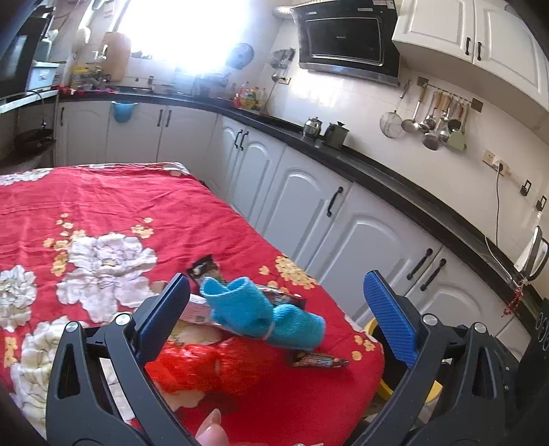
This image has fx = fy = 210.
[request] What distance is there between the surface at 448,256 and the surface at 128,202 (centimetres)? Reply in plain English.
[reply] Straight-line distance, the surface at 448,256 to the surface at 128,202: 85.0 centimetres.
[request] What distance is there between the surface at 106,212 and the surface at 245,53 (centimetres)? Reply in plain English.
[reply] Straight-line distance, the surface at 106,212 to the surface at 245,53: 212.1 centimetres.
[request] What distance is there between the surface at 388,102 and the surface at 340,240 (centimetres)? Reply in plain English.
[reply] Straight-line distance, the surface at 388,102 to the surface at 340,240: 95.7 centimetres.
